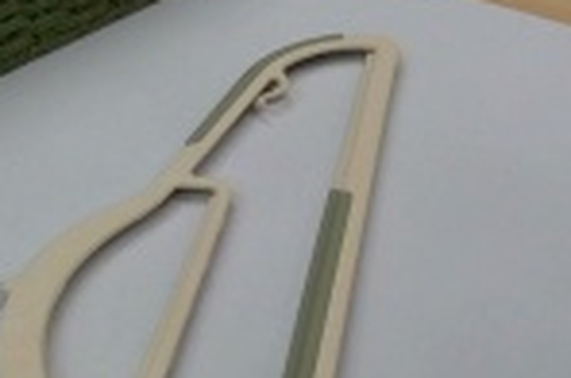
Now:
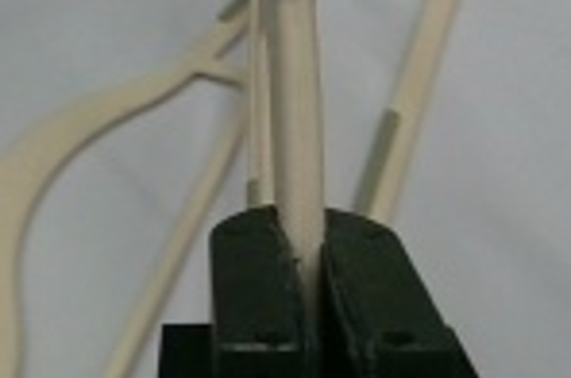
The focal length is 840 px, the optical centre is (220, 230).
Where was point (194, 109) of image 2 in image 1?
[179, 218]
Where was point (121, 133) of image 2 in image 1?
[116, 244]
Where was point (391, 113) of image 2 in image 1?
[342, 193]
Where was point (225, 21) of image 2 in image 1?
[194, 143]
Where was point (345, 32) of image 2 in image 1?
[291, 139]
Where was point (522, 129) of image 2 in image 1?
[447, 187]
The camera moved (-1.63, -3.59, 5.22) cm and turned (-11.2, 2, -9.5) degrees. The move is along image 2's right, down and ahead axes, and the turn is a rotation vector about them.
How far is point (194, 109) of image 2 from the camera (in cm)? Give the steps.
In image 1: (179, 218)
Lens distortion: small
With the camera's turn undone = (179, 218) rotated by (11.2, -2, 9.5) degrees = (165, 42)
Shift in y = 42 - 109 = -67 px
Pixels from centre = 42 - 230 = -188 px
Depth = (focal length · move down - pixels from centre · move ahead) / shift = (840 · (-3.59) - (-188) · 5.22) / (-67) = (-3015.6 - (-981.36)) / (-67) = -2034.24 / (-67) = 30.4 cm
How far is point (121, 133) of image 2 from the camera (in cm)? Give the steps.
In image 1: (116, 244)
Lens distortion: small
With the camera's turn undone = (116, 244) rotated by (11.2, -2, 9.5) degrees = (97, 58)
Shift in y = 58 - 133 = -75 px
Pixels from centre = 58 - 230 = -172 px
Depth = (focal length · move down - pixels from centre · move ahead) / shift = (840 · (-3.59) - (-172) · 5.22) / (-75) = (-3015.6 - (-897.84)) / (-75) = -2117.76 / (-75) = 28.2 cm
